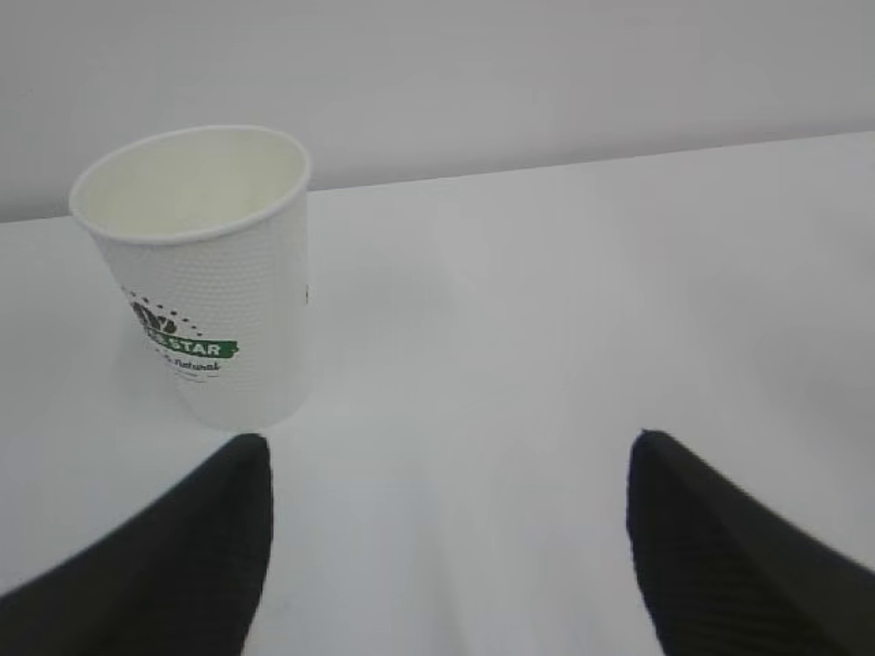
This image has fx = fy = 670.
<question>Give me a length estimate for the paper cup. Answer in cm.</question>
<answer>Approx. 12 centimetres</answer>
